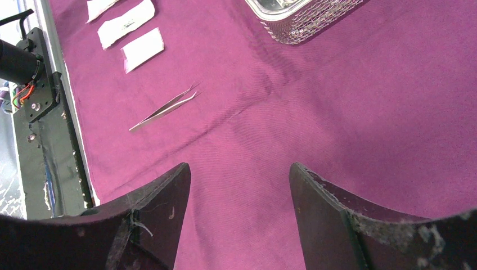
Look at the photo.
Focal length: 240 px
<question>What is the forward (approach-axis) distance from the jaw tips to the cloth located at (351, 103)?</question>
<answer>10.5 cm</answer>
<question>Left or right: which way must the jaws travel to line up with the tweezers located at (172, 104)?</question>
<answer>Left</answer>
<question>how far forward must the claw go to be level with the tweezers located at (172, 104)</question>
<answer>16.5 cm</answer>
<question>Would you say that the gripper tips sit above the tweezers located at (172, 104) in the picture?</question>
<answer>No</answer>
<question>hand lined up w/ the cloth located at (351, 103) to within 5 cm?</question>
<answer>No</answer>
